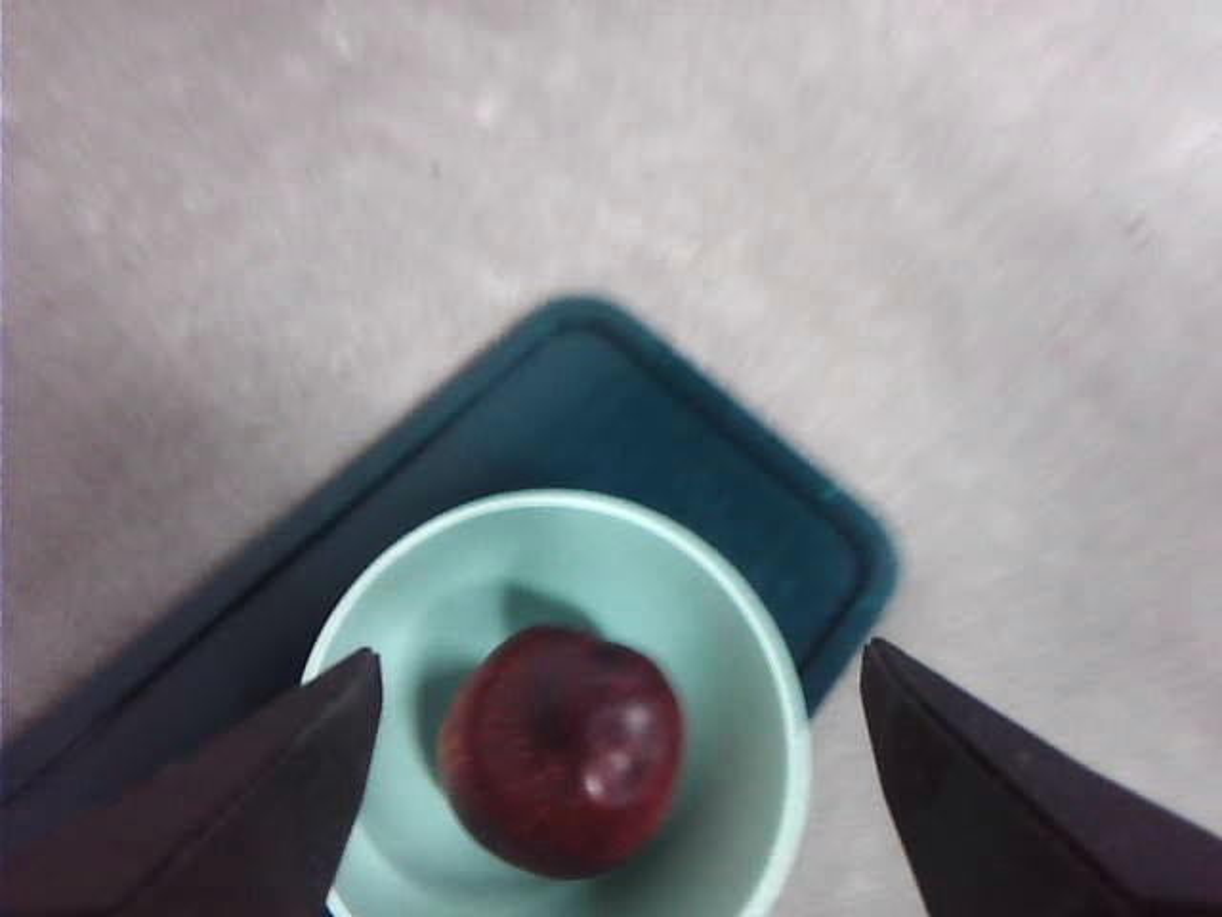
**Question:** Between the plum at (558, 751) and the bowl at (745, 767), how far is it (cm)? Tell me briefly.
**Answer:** Straight line: 5.5 cm.

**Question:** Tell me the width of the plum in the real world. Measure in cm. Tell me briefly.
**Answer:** Close to 6.0 cm.

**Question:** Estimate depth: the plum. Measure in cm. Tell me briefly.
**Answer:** Around 20.5 cm.

